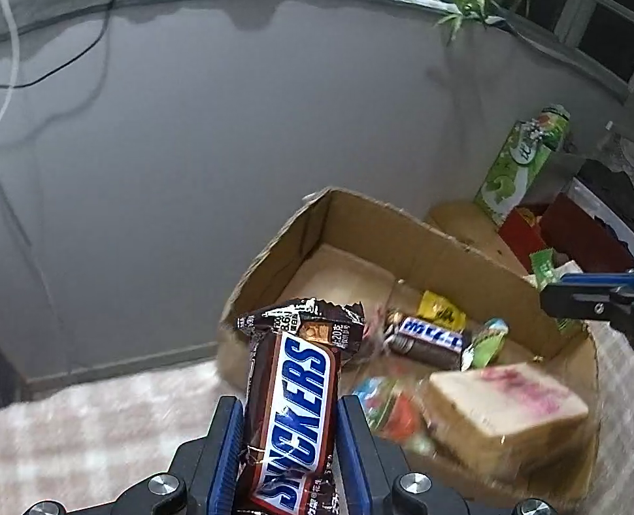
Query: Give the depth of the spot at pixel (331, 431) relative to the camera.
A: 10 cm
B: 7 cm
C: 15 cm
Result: A: 10 cm
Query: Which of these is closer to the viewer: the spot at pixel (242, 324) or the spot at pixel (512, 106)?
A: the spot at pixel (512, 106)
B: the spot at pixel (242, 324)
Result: B: the spot at pixel (242, 324)
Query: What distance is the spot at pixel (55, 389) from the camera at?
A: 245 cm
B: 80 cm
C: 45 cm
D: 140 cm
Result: B: 80 cm
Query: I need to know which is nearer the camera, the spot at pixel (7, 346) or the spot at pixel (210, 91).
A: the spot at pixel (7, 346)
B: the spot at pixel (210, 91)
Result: B: the spot at pixel (210, 91)
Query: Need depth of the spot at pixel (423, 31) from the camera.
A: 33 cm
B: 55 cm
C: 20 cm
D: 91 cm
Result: B: 55 cm
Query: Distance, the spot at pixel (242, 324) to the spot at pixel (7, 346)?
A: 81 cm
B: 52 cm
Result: A: 81 cm
